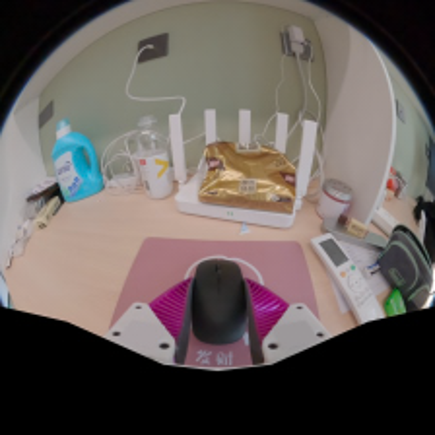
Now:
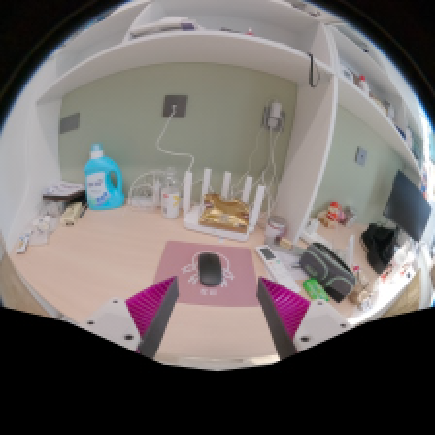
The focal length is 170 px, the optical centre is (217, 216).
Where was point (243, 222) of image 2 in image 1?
[286, 190]
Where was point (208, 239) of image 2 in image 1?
[221, 230]
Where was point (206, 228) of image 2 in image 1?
[216, 208]
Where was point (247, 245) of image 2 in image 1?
[294, 237]
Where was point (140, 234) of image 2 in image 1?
[109, 229]
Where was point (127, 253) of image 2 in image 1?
[84, 265]
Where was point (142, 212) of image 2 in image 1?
[122, 195]
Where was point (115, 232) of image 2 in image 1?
[80, 230]
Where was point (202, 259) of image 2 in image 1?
[201, 280]
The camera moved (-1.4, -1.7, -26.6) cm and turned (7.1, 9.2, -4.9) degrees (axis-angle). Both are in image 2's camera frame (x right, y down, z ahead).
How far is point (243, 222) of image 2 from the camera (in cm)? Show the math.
In image 1: (286, 190)
Lens distortion: too large to triangulate
Depth ~ 52.4 cm
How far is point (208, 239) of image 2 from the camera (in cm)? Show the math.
In image 1: (221, 230)
Lens distortion: small
Without the rotation = (221, 230) rotated by (-7.1, -9.2, 4.9) degrees = (191, 251)
Parallax in x = 191 - 208 = -17 px
Pixels from centre = 191 - 217 = -26 px
Depth = (focal length * move right - pixels from centre * move ahead) / parallax = (170 * (-1.4) - (-26) * (-26.6)) / (-17) = (-238 - 691.6) / (-17) = -929.6 / (-17) = 54.7 cm
